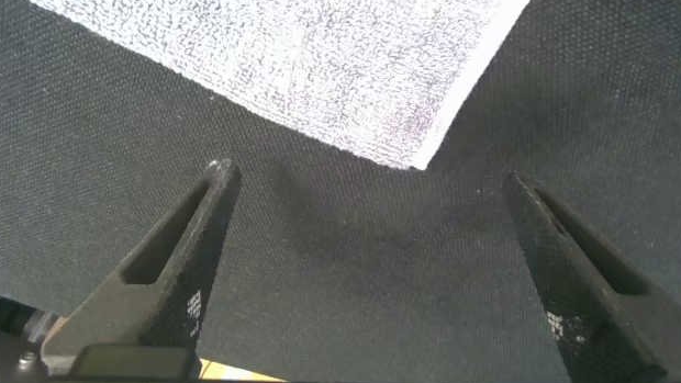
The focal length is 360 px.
Prompt: depth of the surface at (369,196)
Answer in a sentence.
Response: From where the picture was taken, the surface at (369,196) is about 160 mm away.

Prompt: delta depth the surface at (506,303) vs the surface at (475,190)? Answer in a sentence.
Response: How much farther the surface at (506,303) is than the surface at (475,190) from the camera: 37 mm.

Prompt: Can you tell if the surface at (320,218) is more than 80 mm away from the camera? True or false?
Response: True.

Prompt: What's the camera depth reading for the surface at (23,111)? Answer in a sentence.
Response: Relative to the camera, the surface at (23,111) sits at a depth of 143 mm.

